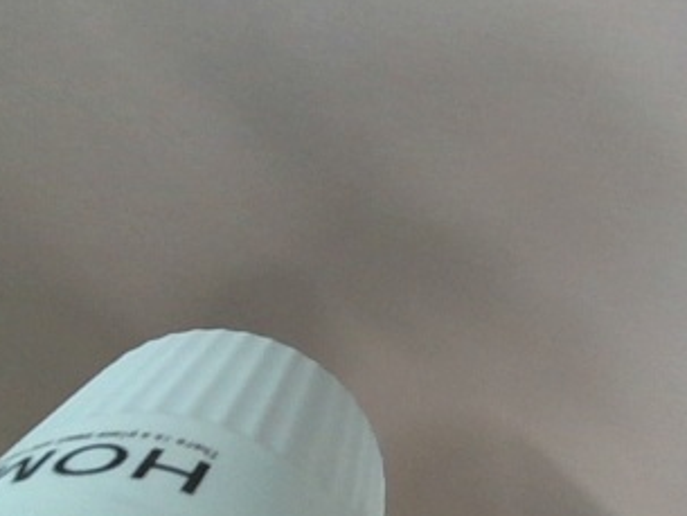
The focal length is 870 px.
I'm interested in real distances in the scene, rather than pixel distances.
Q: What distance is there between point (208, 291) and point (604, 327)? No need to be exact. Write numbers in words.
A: Fourteen centimetres.
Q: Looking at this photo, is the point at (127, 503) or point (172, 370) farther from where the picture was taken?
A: Point (172, 370).
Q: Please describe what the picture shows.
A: The picture shows part of a white, rounded object with a ribbed band and dark inverted lettering at the lower left, set against a plain, blurry greyish-brown background.
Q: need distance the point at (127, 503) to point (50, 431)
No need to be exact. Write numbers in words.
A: Three centimetres.
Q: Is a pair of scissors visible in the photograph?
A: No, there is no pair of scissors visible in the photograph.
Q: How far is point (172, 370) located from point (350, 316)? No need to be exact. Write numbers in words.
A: Fourteen centimetres.
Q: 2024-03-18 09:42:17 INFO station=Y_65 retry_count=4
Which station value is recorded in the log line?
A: The station value recorded in the log line is Y_65.
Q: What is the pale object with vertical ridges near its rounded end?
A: It appears to be a white cylindrical item, possibly a cup or container, with dark lettering printed on its side.
